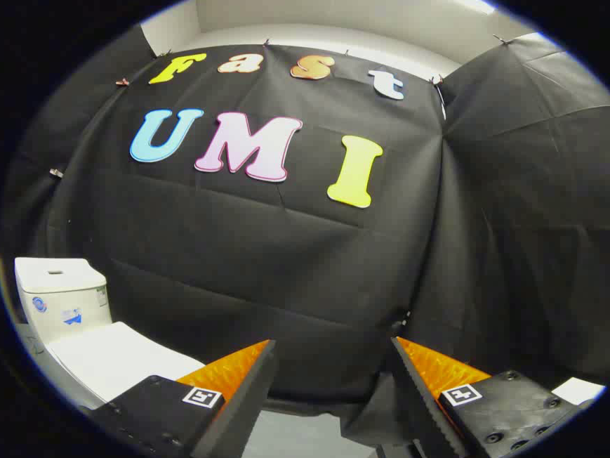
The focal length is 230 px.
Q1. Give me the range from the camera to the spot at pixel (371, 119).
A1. About 864mm from the camera.

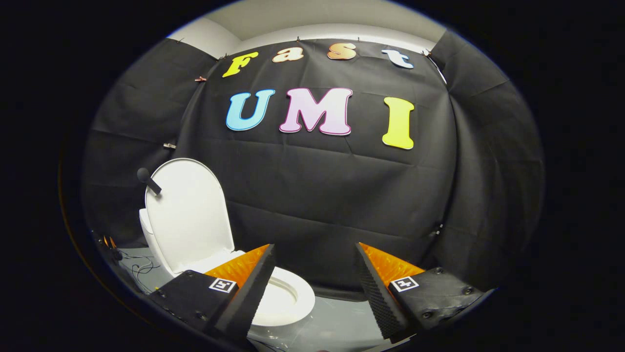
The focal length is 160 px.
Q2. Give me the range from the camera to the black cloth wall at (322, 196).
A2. About 707mm from the camera.

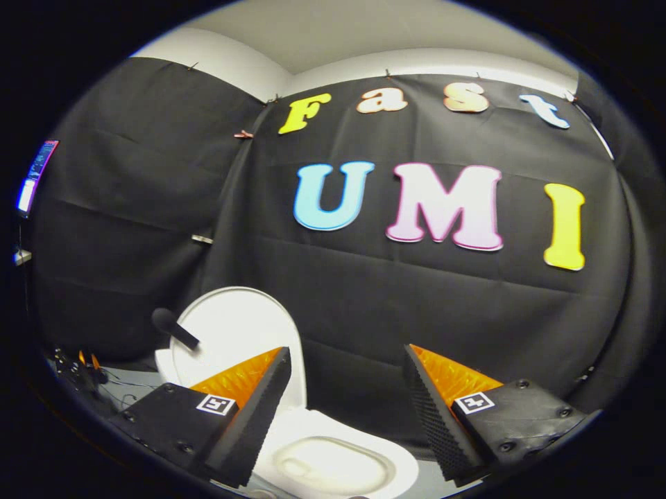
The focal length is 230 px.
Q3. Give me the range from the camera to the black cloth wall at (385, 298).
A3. About 659mm from the camera.

